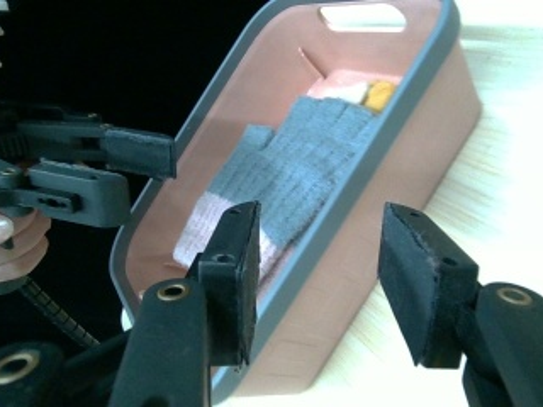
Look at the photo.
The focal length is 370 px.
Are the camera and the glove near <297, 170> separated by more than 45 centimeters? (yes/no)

No.

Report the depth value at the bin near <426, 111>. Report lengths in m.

0.194 meters.

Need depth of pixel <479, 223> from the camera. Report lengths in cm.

21.2 centimeters.

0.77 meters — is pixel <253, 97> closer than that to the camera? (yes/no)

Yes.

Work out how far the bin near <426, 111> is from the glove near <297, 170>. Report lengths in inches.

3.2 inches.

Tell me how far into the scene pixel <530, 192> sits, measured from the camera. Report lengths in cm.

20.0 centimeters.

